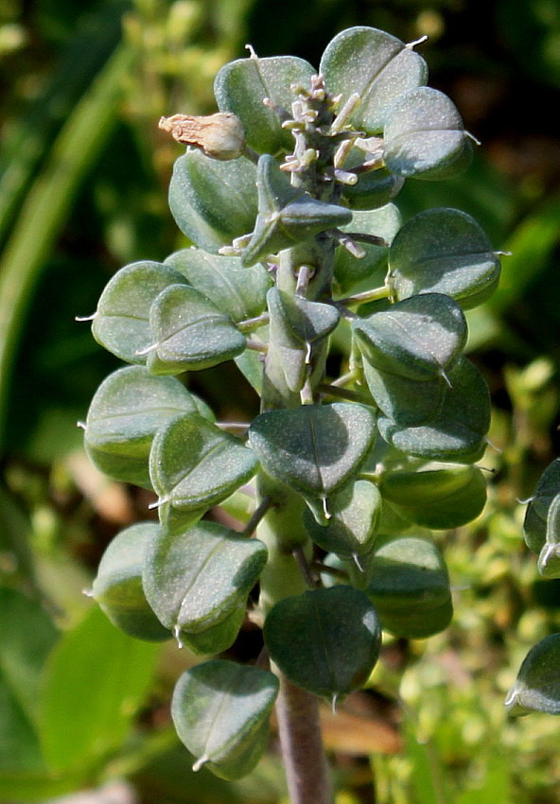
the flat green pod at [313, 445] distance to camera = 111 millimeters.
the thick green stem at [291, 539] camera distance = 125 millimeters.
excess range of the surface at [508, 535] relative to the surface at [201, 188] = 55 millimeters.
